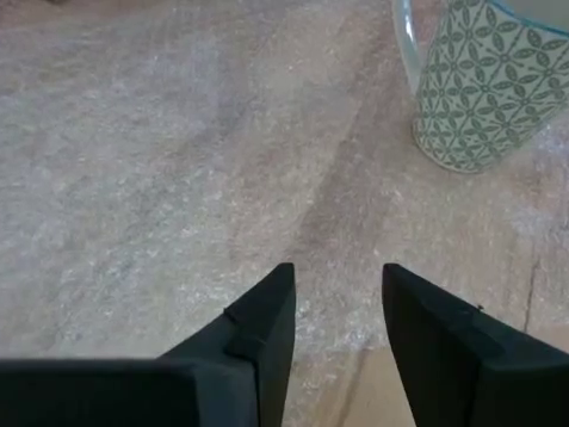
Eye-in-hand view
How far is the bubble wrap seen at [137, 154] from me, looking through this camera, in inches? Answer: 9.8 in.
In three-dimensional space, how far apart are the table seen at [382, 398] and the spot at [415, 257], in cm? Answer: 7.9 cm.
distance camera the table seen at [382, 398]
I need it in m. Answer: 0.183 m.
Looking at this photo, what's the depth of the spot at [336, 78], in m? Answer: 0.285 m.
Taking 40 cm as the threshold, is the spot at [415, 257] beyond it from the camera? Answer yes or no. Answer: No.
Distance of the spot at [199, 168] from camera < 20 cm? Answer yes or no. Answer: No.
